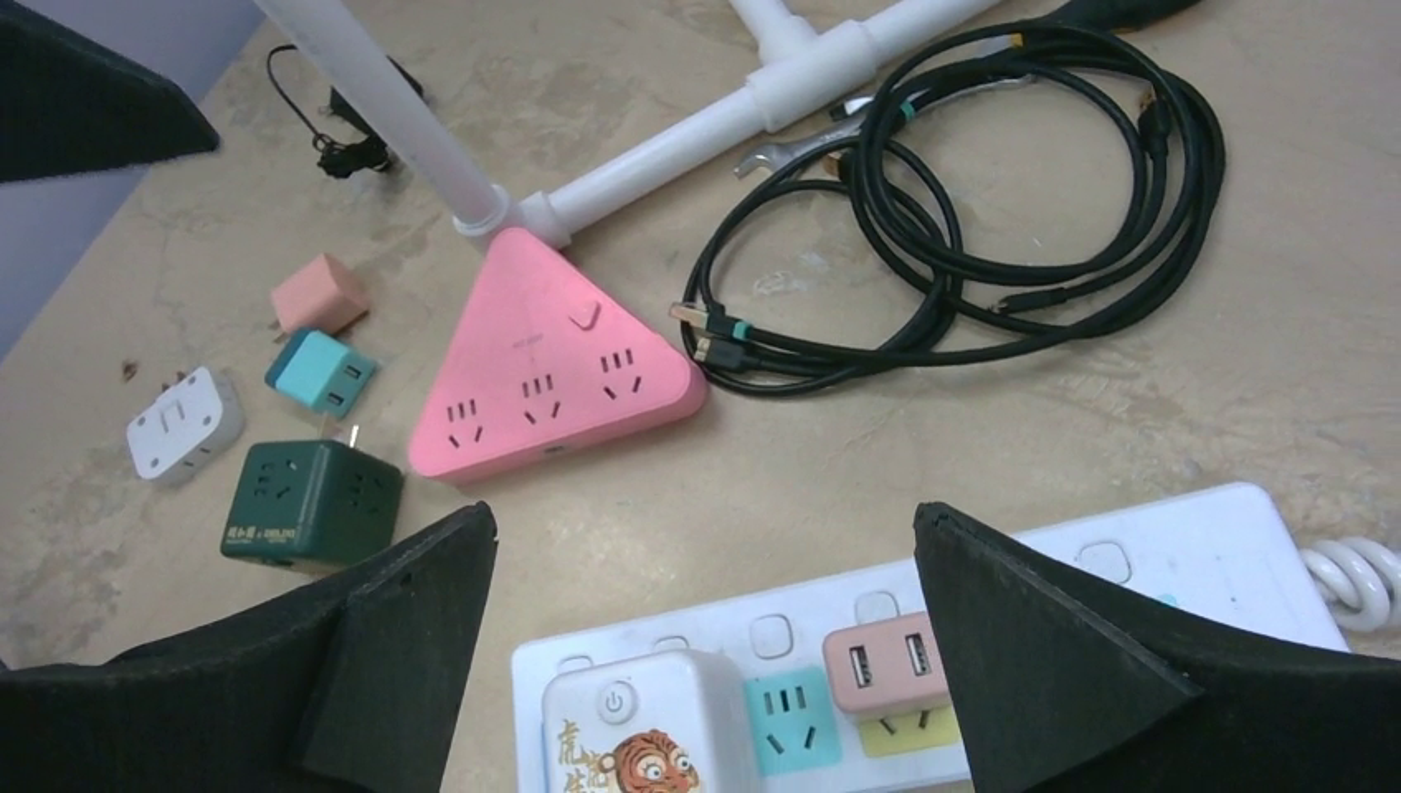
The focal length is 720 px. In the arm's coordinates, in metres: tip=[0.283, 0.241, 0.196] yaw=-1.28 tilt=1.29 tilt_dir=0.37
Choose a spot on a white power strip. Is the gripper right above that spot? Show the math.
White power strip: pixel (1193, 549)
Where the gripper would land: (818, 640)
Error right in the picture ≈ 0.134 m
Error up in the picture ≈ 0.023 m
Picture right, in the arm's axes = (cos(yaw), sin(yaw)) = (cos(-1.28), sin(-1.28)) = (0.287, -0.958)
Picture up, in the arm's axes = (-sin(yaw), cos(yaw)) = (0.958, 0.287)
Move = error right × picture right + error up × picture up = 0.134 × (0.287, -0.958) + 0.023 × (0.958, 0.287) = (0.060, -0.122) m
New position = tip + move = (0.283, 0.241) + (0.060, -0.122) = (0.343, 0.119) m
Distance to move = √(0.060² + (-0.122)²) = 0.136 m
Lined up (within 0.02 m)? 0.136 ≥ 0.02, so no
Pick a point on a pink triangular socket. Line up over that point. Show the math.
Pink triangular socket: pixel (562, 379)
Where the gripper would land: (818, 640)
Error right in the picture ≈ -0.111 m
Error up in the picture ≈ 0.123 m
Picture right, in the arm's axes = (cos(yaw), sin(yaw)) = (cos(-1.28), sin(-1.28)) = (0.287, -0.958)
Picture up, in the arm's axes = (-sin(yaw), cos(yaw)) = (0.958, 0.287)
Move = error right × picture right + error up × picture up = -0.111 × (0.287, -0.958) + 0.123 × (0.958, 0.287) = (0.086, 0.142) m
New position = tip + move = (0.283, 0.241) + (0.086, 0.142) = (0.369, 0.383) m
Distance to move = √(0.086² + 0.142²) = 0.166 m
Lined up before the move (within 0.02 m)? 0.166 ≥ 0.02, so no
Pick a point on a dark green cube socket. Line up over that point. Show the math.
Dark green cube socket: pixel (313, 511)
Where the gripper would land: (818, 640)
Error right in the picture ≈ -0.225 m
Error up in the picture ≈ 0.062 m
Picture right, in the arm's axes = (cos(yaw), sin(yaw)) = (cos(-1.28), sin(-1.28)) = (0.287, -0.958)
Picture up, in the arm's axes = (-sin(yaw), cos(yaw)) = (0.958, 0.287)
Move = error right × picture right + error up × picture up = -0.225 × (0.287, -0.958) + 0.062 × (0.958, 0.287) = (-0.005, 0.233) m
New position = tip + move = (0.283, 0.241) + (-0.005, 0.233) = (0.278, 0.474) m
Distance to move = √((-0.005)² + 0.233²) = 0.233 m
Lined up before the move (within 0.02 m)? 0.233 ≥ 0.02, so no
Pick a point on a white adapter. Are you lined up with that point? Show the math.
White adapter: pixel (187, 428)
Where the gripper would land: (818, 640)
Error right in the picture ≈ -0.369 m
Error up in the picture ≈ 0.138 m
Picture right, in the arm's axes = (cos(yaw), sin(yaw)) = (cos(-1.28), sin(-1.28)) = (0.287, -0.958)
Picture up, in the arm's axes = (-sin(yaw), cos(yaw)) = (0.958, 0.287)
Move = error right × picture right + error up × picture up = -0.369 × (0.287, -0.958) + 0.138 × (0.958, 0.287) = (0.026, 0.393) m
New position = tip + move = (0.283, 0.241) + (0.026, 0.393) = (0.309, 0.634) m
Distance to move = √(0.026² + 0.393²) = 0.394 m
Lined up (within 0.02 m)? 0.394 ≥ 0.02, so no
